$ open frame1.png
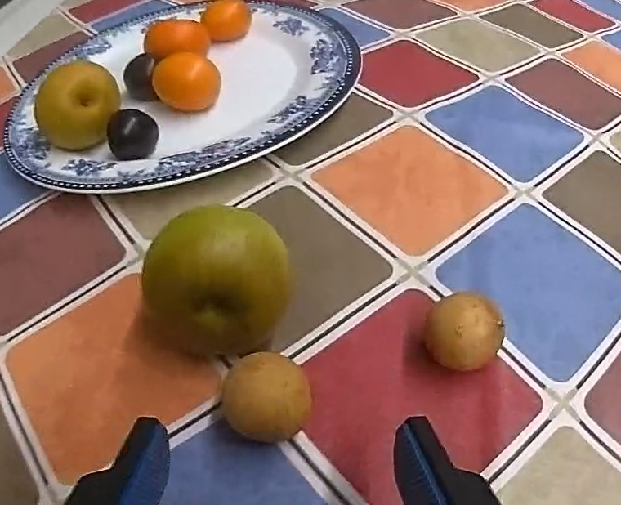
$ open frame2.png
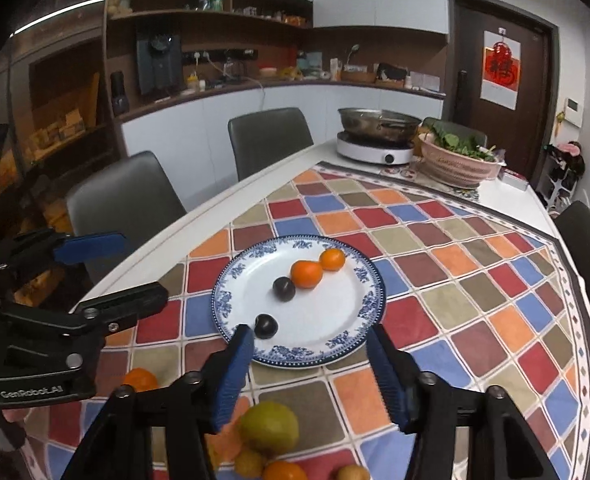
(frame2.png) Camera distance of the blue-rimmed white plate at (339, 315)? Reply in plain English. The photo places the blue-rimmed white plate at (339, 315) at a depth of 0.278 m.
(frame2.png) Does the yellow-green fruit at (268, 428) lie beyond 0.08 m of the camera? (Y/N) Y
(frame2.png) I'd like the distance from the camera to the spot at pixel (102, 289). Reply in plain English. Measured from the camera, the spot at pixel (102, 289) is 0.334 m away.
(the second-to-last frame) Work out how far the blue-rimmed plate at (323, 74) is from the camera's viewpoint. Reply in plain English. The blue-rimmed plate at (323, 74) sits 0.268 m from the camera.
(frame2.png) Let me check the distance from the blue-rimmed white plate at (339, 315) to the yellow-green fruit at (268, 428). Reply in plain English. The distance of the blue-rimmed white plate at (339, 315) from the yellow-green fruit at (268, 428) is about 0.158 m.
